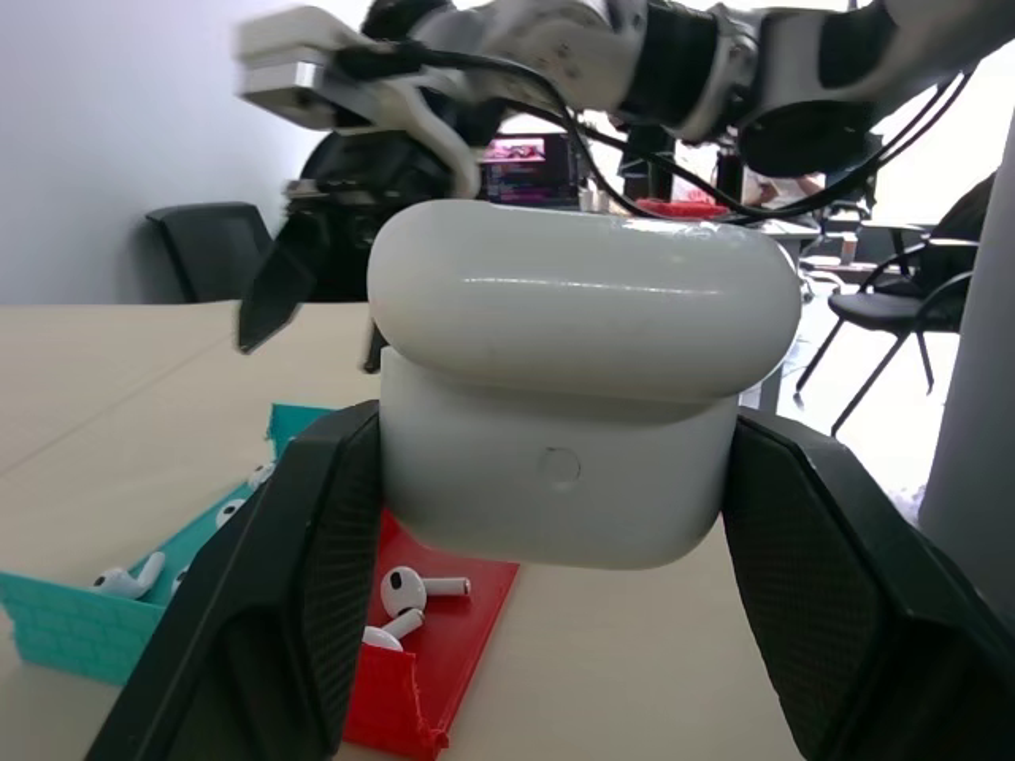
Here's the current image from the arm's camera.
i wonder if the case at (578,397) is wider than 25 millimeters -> Yes
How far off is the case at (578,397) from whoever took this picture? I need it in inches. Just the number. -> 3.3
